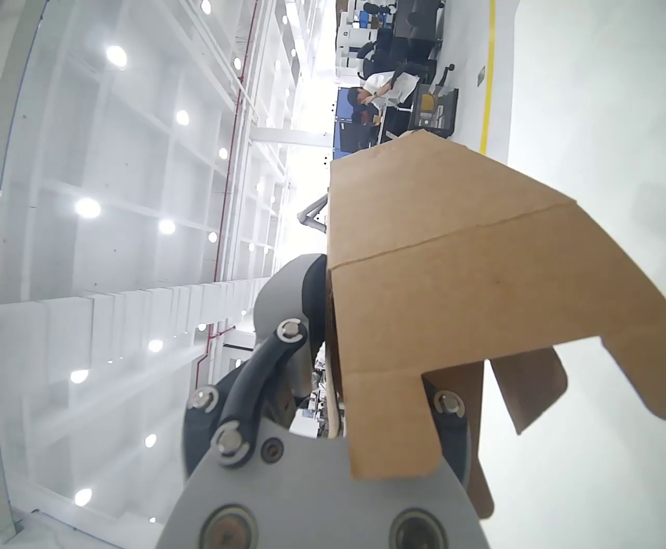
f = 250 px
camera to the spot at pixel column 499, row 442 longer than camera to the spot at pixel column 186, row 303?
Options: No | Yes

No

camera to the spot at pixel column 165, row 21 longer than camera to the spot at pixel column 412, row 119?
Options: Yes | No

Yes

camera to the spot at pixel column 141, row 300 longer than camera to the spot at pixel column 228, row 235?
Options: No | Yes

No

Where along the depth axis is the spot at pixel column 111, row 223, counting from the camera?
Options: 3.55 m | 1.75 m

3.55 m

